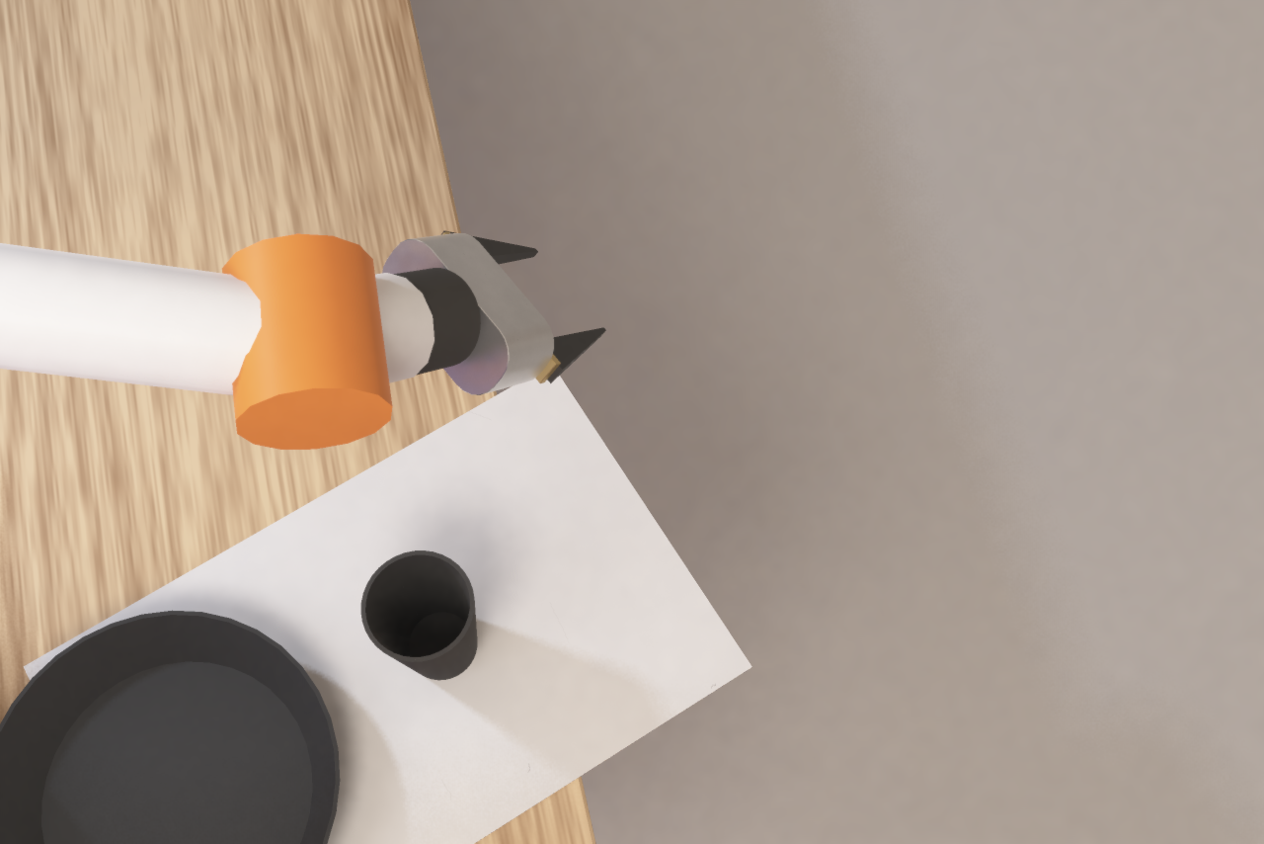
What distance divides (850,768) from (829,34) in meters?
1.004

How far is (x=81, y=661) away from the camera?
3.323 ft

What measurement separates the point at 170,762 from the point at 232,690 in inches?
2.48

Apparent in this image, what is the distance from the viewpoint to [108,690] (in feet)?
3.396

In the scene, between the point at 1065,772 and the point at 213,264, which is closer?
the point at 213,264

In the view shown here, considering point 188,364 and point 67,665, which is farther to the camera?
point 67,665

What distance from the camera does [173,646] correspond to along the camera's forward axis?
103.1cm

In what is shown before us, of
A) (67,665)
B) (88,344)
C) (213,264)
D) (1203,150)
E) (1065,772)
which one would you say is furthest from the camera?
(1203,150)

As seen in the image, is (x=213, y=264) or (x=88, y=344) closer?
(x=88, y=344)

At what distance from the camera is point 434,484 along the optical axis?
109.1 cm

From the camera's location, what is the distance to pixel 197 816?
100.3 cm

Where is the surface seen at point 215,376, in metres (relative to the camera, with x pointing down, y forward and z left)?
(-0.024, 0.752, 0.213)

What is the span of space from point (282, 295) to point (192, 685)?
401mm

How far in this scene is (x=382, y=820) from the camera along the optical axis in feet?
3.295

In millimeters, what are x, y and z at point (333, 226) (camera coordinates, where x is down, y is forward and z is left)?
(-156, 1173, 239)

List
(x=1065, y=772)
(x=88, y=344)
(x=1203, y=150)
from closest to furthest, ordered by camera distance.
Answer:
(x=88, y=344) < (x=1065, y=772) < (x=1203, y=150)

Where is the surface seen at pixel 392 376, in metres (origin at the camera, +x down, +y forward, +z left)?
(-0.026, 0.816, 0.133)

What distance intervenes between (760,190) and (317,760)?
1160mm

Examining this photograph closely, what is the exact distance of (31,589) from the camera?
1.068 meters

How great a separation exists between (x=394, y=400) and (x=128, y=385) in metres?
0.205

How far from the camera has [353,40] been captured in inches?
48.69

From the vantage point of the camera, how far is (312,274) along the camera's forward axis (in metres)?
0.758

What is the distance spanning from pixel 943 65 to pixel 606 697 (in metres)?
1.283
